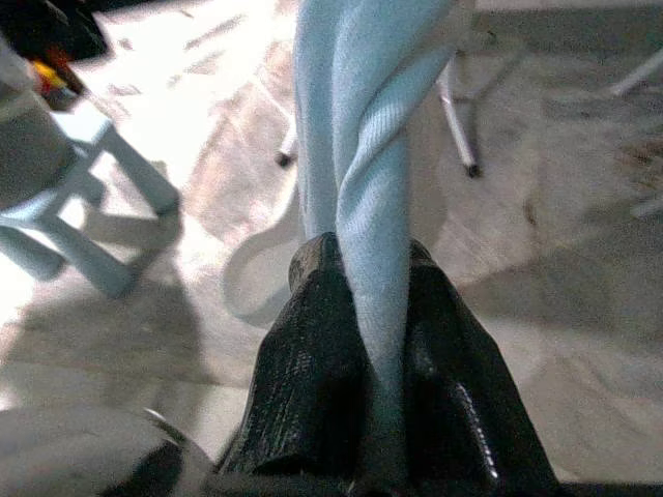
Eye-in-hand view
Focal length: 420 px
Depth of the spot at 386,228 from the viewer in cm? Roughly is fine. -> 6
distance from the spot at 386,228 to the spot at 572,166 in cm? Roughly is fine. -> 107
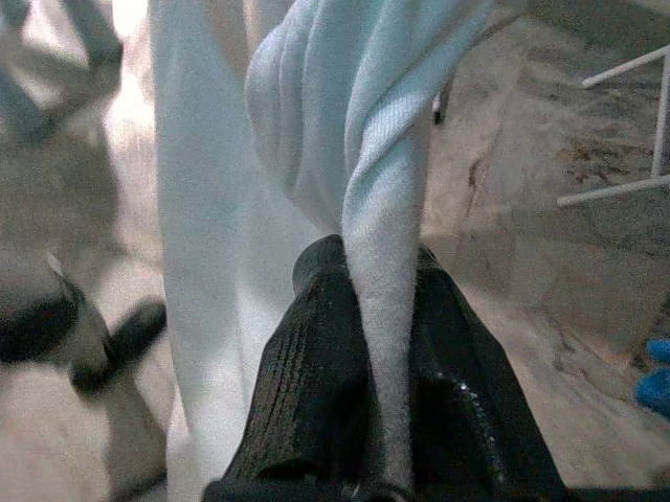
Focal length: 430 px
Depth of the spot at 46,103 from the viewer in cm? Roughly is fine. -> 93
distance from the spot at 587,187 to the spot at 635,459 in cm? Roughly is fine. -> 57
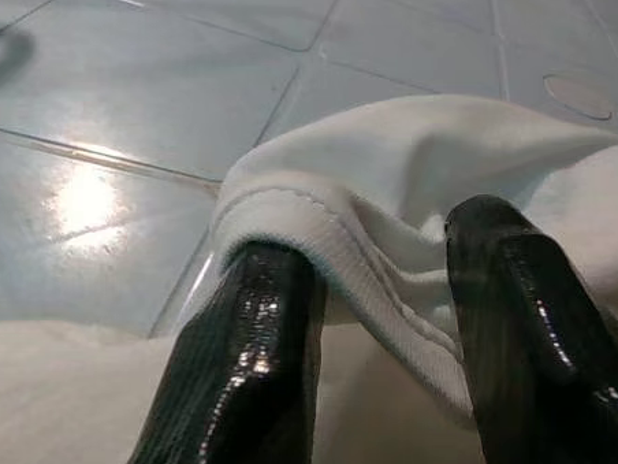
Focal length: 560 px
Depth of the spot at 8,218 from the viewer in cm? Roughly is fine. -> 17
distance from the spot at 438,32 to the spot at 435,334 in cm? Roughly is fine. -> 32
